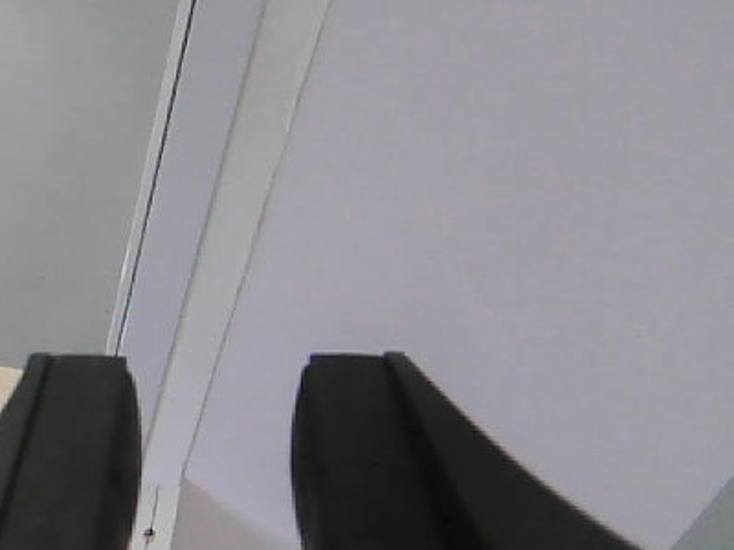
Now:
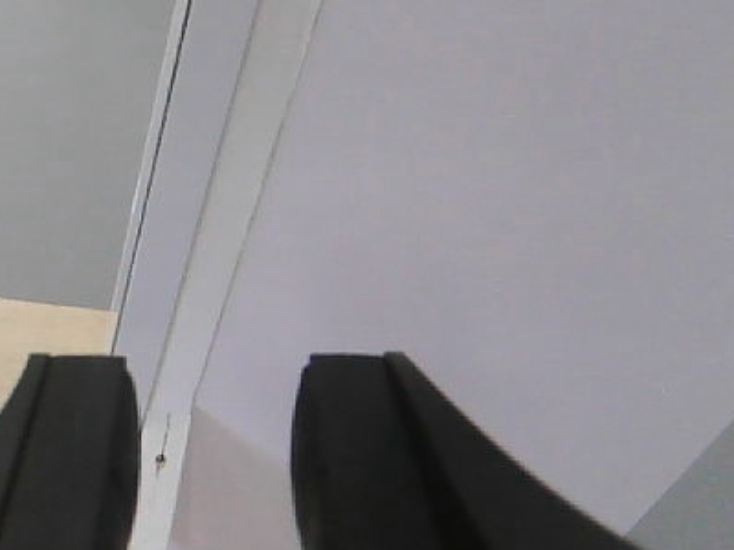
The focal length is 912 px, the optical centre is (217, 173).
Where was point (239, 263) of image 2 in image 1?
[228, 332]
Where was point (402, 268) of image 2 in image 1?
[391, 336]
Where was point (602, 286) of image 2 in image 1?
[589, 353]
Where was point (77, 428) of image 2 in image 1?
on the gripper
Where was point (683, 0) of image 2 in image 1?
[655, 75]
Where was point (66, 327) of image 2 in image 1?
hidden
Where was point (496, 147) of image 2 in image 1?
[479, 216]
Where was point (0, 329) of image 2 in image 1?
out of view
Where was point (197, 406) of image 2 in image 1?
[187, 477]
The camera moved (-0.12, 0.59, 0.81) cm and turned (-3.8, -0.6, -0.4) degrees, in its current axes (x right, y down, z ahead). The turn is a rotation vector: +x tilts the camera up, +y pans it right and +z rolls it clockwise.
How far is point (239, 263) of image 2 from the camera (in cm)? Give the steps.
Match in image 1: (228, 332)
Lens distortion: small
Corrected for the turn = (228, 332) rotated by (3.8, 0.6, 0.4) degrees = (237, 270)
Parallax in y = 270 - 263 = 7 px, too small to triangulate
Depth ~ 54.4 cm
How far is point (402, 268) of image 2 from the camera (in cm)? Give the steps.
Match in image 1: (391, 336)
Lens distortion: small
Corrected for the turn = (391, 336) rotated by (3.8, 0.6, 0.4) degrees = (398, 276)
Parallax in y = 276 - 268 = 8 px, too small to triangulate
Depth ~ 55.5 cm
